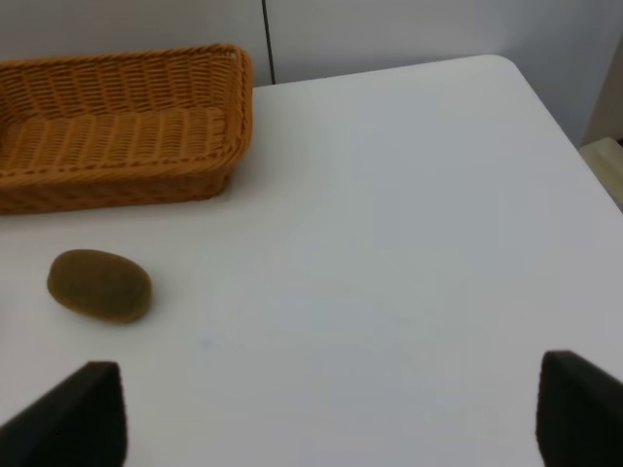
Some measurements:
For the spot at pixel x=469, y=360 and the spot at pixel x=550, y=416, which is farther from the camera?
The spot at pixel x=469, y=360.
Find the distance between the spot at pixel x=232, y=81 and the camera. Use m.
It's roughly 0.611 m from the lens.
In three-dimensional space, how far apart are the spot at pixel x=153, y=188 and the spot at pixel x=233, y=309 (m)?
It's about 0.141 m.
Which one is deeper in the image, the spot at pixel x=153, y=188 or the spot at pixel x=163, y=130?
Farther: the spot at pixel x=163, y=130
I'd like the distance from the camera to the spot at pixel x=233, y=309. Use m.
Approximately 0.459 m.
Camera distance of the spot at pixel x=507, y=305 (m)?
I'd say 0.443 m.
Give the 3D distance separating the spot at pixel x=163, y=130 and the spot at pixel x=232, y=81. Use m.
Close to 0.090 m.
